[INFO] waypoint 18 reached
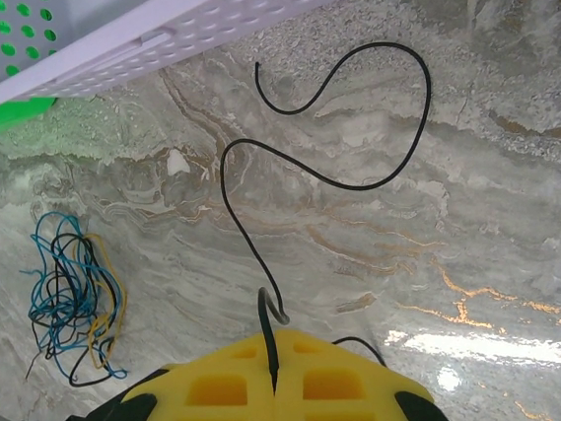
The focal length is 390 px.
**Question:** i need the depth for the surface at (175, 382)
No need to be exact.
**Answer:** Roughly 68 millimetres

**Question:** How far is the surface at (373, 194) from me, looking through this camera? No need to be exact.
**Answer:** Roughly 193 millimetres

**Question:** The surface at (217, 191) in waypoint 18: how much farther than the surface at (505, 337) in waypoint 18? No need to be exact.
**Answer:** Roughly 74 millimetres

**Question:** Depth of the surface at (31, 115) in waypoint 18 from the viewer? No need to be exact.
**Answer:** Roughly 323 millimetres

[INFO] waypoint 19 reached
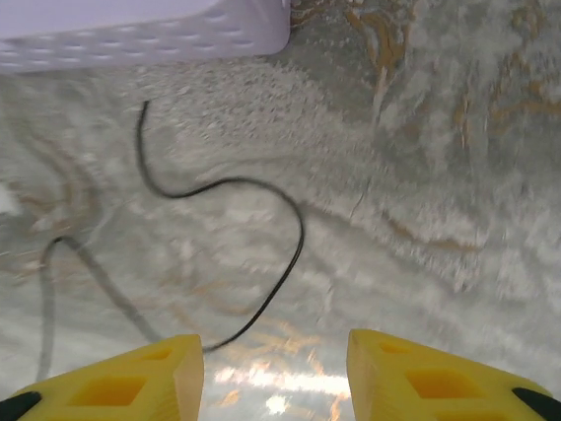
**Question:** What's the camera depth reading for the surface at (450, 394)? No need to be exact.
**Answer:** Roughly 73 millimetres

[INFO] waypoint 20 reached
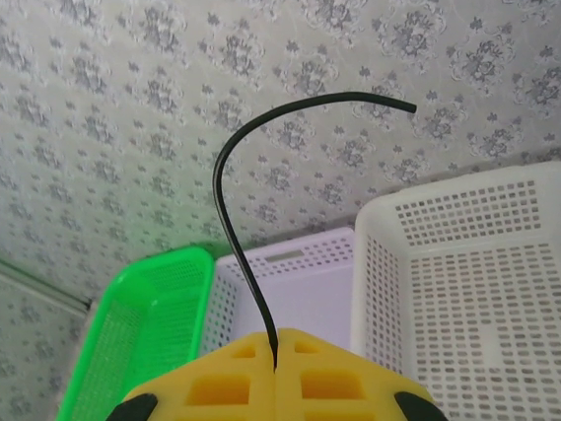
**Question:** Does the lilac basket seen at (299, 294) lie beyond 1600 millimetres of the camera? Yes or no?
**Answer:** No

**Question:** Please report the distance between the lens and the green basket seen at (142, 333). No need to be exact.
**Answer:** Roughly 756 millimetres

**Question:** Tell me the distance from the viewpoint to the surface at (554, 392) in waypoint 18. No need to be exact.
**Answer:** Roughly 167 millimetres

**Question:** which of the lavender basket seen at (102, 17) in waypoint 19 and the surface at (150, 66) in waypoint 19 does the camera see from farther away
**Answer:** The surface at (150, 66) in waypoint 19

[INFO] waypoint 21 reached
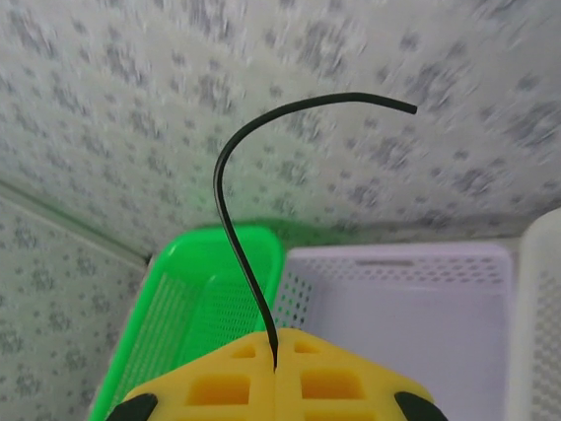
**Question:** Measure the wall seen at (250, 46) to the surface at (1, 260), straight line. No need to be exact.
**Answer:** Roughly 648 millimetres

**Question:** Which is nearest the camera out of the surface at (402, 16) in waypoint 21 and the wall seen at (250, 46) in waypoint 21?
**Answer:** The surface at (402, 16) in waypoint 21

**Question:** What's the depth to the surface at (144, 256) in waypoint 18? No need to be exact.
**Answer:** Roughly 299 millimetres

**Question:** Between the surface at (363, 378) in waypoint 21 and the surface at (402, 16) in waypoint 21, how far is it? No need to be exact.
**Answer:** Roughly 241 millimetres

